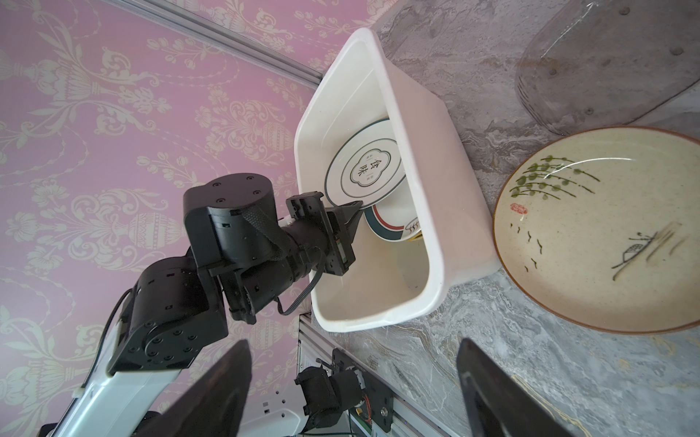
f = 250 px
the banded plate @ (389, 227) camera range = 426 mm
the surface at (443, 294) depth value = 197 mm
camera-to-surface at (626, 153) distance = 233 mm
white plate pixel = (363, 170)
